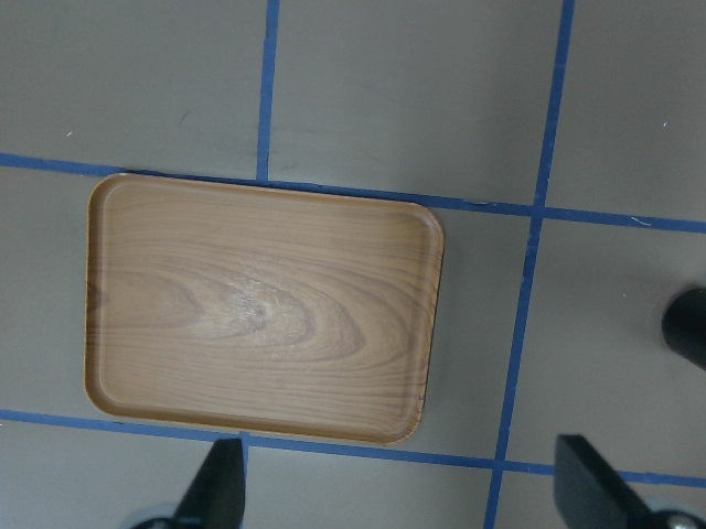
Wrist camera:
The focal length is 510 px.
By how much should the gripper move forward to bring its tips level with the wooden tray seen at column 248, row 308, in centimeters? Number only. 30.5
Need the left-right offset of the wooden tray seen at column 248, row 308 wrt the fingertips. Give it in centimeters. left by 11.3
